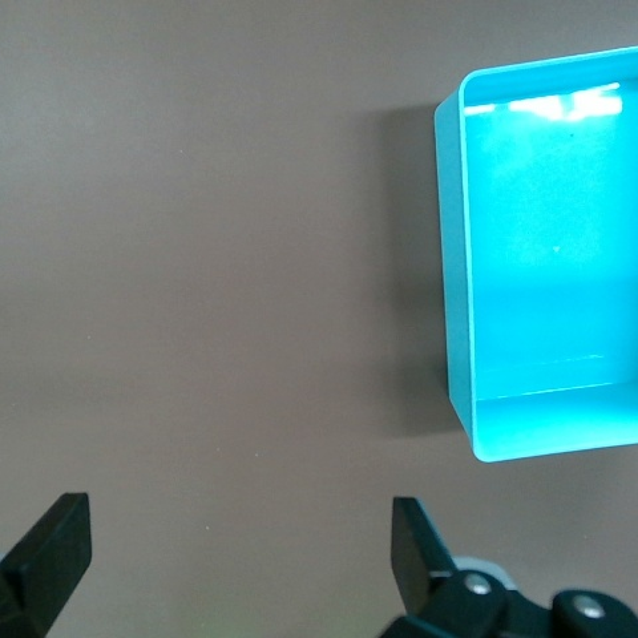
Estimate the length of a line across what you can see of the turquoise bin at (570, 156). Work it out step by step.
Physical size: about 31.8 cm
Edges: (567, 57), (587, 448)
Apparent size = sqrt((587 - 567)^2 + (448 - 57)^2) = 392 px
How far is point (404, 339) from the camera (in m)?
0.526
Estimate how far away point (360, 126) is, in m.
0.474
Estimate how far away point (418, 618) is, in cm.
9.1
